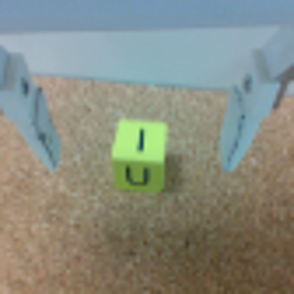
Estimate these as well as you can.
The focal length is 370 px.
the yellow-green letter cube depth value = 241 millimetres
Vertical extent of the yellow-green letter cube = 37 millimetres
